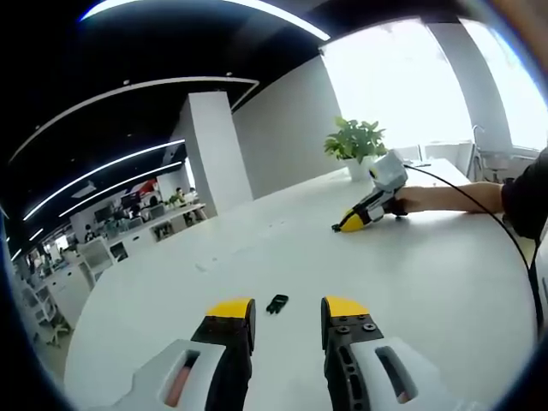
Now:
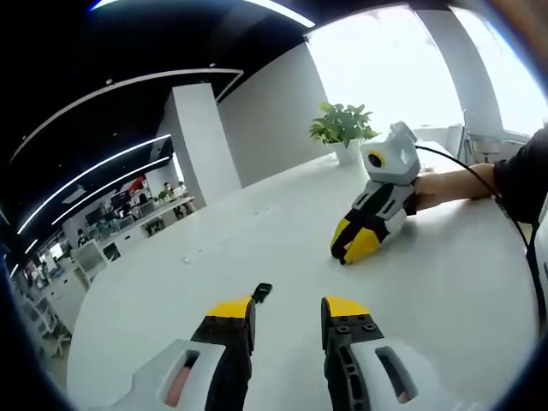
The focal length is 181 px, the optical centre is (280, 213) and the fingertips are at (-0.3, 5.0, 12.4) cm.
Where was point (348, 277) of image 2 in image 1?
[356, 284]
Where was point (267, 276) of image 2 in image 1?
[282, 287]
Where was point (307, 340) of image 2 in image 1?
[310, 343]
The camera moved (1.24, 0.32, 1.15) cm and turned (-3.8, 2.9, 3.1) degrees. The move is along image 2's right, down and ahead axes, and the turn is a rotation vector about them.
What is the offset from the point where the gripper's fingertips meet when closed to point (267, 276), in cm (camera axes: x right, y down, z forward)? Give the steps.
Same point in image 1: (282, 287)
Lens distortion: small
With the camera's turn undone = (282, 287) rotated by (3.8, -2.9, -3.1) degrees = (276, 273)
Shift in x = 276 - 267 = 9 px, too small to triangulate
Depth ≈ 24.2 cm
Right of the camera ≈ -1.8 cm
Down from the camera ≈ 8.8 cm
Offset = (right, down, depth) - fingertips = (-1.8, 8.8, 24.2) - (-0.3, 5.0, 12.4) = (-1.5, 3.8, 11.8) cm
Is that point where the fingertips would close? no
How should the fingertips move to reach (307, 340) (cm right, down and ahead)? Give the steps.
Same point in image 1: (310, 343)
Lens distortion: too large to triangulate
Depth ≈ 13.3 cm
Right of the camera ≈ 2.4 cm
Down from the camera ≈ 11.5 cm
Offset = (right, down, depth) - fingertips = (2.4, 11.5, 13.3) - (-0.3, 5.0, 12.4) = (2.7, 6.5, 0.9) cm
Is that point where the fingertips would close? no
